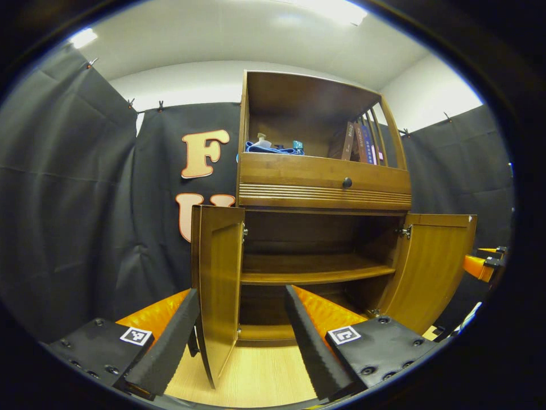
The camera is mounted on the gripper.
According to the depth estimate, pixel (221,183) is 94.4 cm from the camera.
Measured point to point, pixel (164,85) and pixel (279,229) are 154.6 cm apart.
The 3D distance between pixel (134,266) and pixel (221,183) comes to 75.5 cm.
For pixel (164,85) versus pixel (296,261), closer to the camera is pixel (296,261).
